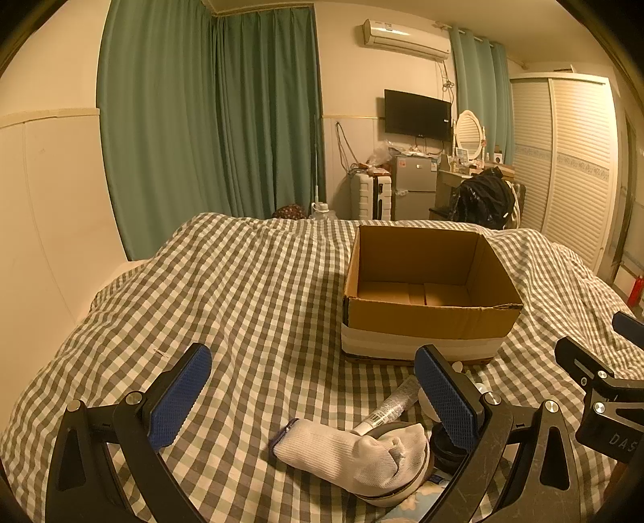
checked bedcover in frame = Yes
white sock in frame = Yes
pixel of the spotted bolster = Spotted bolster not visible
the fridge camera range (m) = 1.844
